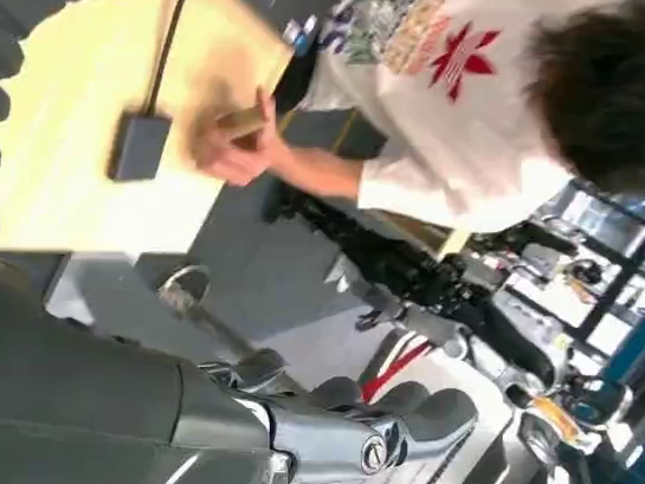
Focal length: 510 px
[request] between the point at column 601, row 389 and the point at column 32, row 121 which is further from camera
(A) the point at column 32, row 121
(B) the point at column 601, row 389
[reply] (B) the point at column 601, row 389
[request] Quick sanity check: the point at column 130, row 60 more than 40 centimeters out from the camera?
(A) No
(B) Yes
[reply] (B) Yes
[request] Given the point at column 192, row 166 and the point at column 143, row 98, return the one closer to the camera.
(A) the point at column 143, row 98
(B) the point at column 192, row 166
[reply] (A) the point at column 143, row 98
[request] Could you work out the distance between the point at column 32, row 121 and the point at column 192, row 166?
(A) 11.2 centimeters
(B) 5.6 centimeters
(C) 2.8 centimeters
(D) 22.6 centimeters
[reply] (D) 22.6 centimeters
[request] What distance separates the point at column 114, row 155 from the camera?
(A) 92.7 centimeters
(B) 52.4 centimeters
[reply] (B) 52.4 centimeters
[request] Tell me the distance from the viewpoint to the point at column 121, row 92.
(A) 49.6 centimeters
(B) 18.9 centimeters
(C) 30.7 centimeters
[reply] (A) 49.6 centimeters
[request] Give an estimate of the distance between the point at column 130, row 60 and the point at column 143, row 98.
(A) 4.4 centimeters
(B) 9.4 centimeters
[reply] (A) 4.4 centimeters
